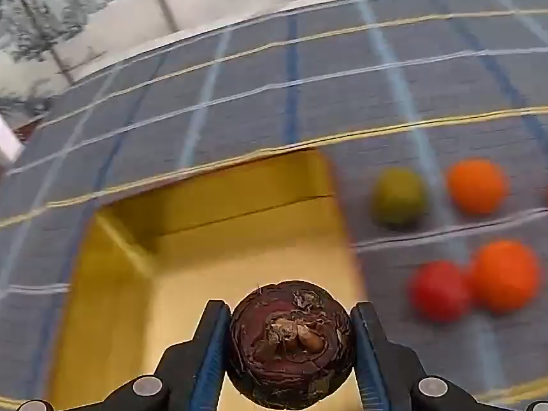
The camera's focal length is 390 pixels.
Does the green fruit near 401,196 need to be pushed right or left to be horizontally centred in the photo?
left

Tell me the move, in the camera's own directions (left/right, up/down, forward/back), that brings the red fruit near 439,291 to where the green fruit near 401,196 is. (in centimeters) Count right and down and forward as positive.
(-1.0, -4.9, +4.1)

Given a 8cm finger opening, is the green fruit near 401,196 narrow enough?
Yes.

